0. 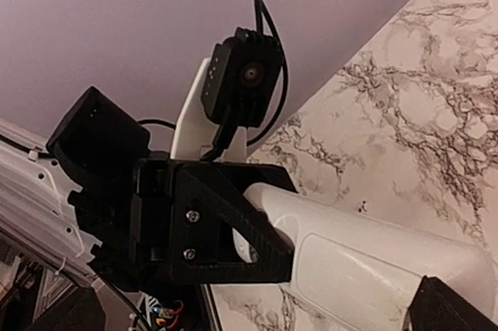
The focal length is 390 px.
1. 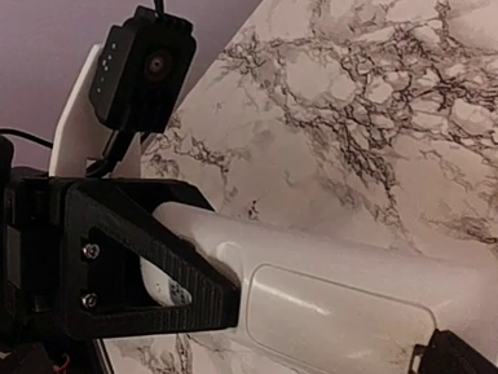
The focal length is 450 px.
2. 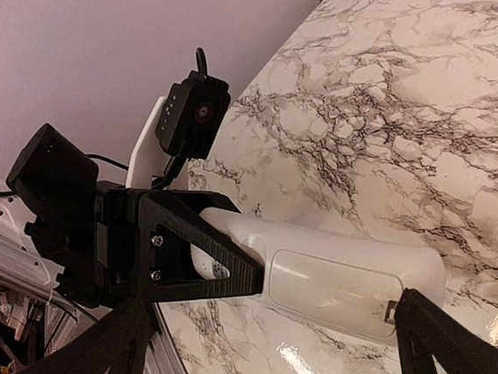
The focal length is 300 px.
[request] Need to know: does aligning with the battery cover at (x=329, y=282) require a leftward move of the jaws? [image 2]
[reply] no
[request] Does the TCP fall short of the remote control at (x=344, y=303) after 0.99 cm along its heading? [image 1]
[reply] yes
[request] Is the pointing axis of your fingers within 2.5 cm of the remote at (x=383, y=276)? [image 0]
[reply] no
